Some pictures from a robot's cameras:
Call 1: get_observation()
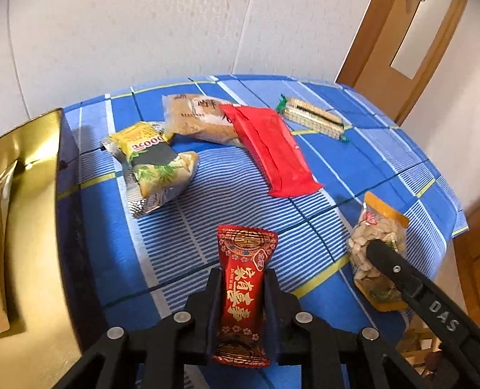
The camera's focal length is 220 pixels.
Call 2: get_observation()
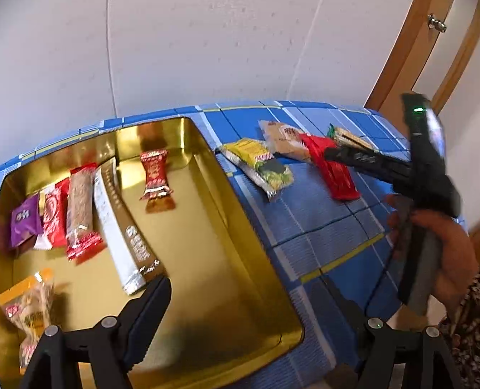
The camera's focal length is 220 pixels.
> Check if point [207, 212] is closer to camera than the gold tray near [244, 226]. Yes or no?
no
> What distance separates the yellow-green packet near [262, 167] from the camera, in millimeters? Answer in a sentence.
Its depth is about 254 mm.
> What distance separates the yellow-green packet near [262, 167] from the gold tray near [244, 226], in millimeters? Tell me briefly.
Somewhere around 91 mm.
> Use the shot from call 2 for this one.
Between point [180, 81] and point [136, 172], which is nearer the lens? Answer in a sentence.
The closer one is point [136, 172].
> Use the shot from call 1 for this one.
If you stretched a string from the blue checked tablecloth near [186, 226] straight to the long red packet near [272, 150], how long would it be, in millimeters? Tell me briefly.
Approximately 102 mm.
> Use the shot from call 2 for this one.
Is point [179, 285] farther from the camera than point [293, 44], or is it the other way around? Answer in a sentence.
That's point [293, 44].
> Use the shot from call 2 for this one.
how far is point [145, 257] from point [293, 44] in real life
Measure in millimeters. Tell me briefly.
Close to 480 mm.
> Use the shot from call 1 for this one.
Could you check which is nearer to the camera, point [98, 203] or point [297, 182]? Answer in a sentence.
I'd say point [98, 203].
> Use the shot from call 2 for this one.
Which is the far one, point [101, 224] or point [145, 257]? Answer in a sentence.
Point [101, 224] is more distant.
